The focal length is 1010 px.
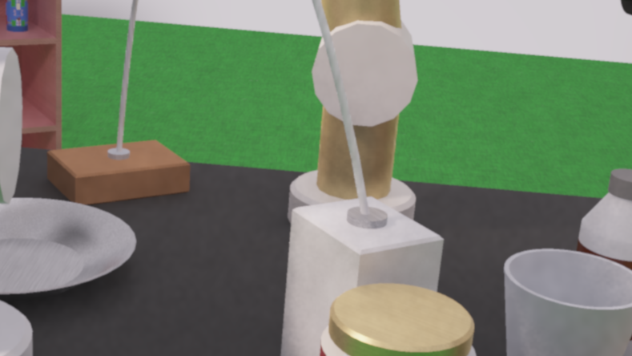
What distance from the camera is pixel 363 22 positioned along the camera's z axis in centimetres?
81.2

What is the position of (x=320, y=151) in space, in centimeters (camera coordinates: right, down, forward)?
(0.4, -2.3, 88.4)

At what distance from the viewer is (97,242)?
2.623ft

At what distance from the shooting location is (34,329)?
2.235 feet

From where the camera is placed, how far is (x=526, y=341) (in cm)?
62.8

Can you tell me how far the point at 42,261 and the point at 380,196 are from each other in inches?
11.42

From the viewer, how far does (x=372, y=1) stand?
0.816 metres

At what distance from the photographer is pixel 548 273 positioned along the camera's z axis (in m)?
0.680

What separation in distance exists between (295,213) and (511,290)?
143 mm

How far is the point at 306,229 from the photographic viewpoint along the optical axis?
61.4cm

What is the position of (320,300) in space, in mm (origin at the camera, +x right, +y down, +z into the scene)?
(3, 74, 609)

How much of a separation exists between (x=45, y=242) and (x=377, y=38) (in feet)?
1.026

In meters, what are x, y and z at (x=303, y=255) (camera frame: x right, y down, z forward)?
(-0.007, 0.047, 0.619)

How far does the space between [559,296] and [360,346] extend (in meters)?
0.228

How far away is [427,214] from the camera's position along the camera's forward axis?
3.122ft

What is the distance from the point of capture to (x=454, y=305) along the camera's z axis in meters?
0.546
